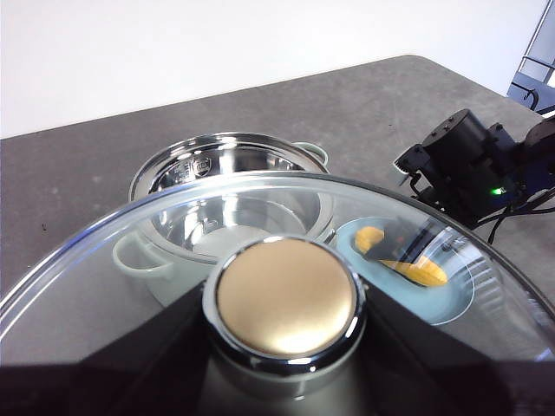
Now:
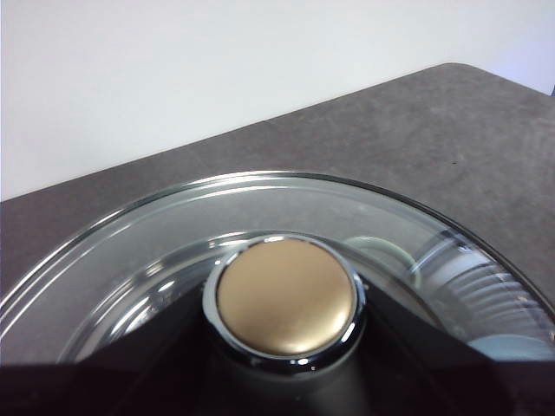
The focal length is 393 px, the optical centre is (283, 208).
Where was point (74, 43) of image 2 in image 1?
[123, 15]
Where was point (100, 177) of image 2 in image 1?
[131, 116]
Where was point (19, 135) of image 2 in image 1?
[78, 78]
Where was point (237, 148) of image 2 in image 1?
[233, 104]
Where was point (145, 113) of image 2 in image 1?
[167, 72]
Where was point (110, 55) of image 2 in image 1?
[147, 25]
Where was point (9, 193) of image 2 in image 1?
[65, 121]
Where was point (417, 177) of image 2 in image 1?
[361, 132]
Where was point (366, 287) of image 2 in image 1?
on the gripper
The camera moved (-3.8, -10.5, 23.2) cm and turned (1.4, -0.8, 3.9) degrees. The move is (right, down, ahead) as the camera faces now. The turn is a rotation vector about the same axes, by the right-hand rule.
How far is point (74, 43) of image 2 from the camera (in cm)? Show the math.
In image 1: (123, 15)
Lens distortion: small
Corrected for the turn = (123, 15) rotated by (-1.4, 0.8, -3.9) degrees = (119, 39)
Shift in x = 119 - 74 = 45 px
Pixels from centre = 119 - 283 = -164 px
Depth = (focal length * move right - pixels from centre * move ahead) / shift = (393 * (-3.8) - (-164) * 23.2) / 45 = (-1493.4 - (-3804.8)) / 45 = 2311.4 / 45 = 51.4 cm
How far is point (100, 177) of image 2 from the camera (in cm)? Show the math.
In image 1: (131, 116)
Lens distortion: small
Corrected for the turn = (131, 116) rotated by (-1.4, 0.8, -3.9) degrees = (133, 137)
Shift in y = 137 - 177 = -40 px
Pixels from centre = 137 - 208 = -71 px
Depth = (focal length * move down - pixels from centre * move ahead) / shift = (393 * (-10.5) - (-71) * 23.2) / (-40) = (-4126.5 - (-1647.2)) / (-40) = -2479.3 / (-40) = 62.0 cm
